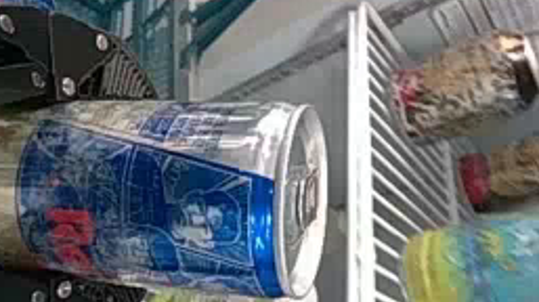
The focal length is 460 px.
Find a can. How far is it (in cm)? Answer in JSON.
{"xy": [147, 193], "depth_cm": 11.5}
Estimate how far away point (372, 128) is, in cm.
33.4
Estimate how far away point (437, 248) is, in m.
0.286
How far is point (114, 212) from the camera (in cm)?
11.7
